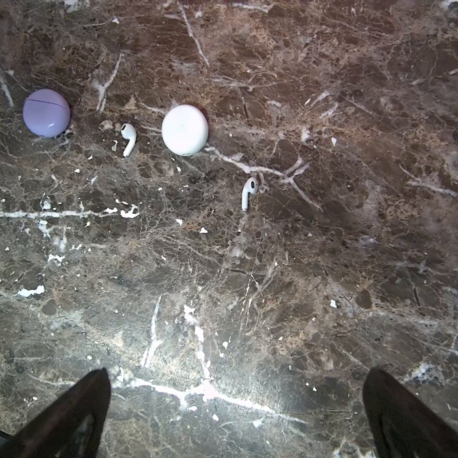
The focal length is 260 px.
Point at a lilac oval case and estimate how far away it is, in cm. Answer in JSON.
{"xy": [45, 112], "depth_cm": 28.2}
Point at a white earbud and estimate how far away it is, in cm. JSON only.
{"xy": [127, 131], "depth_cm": 28.4}
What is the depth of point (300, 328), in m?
0.26
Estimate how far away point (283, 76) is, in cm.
28.3
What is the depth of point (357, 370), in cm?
24.9
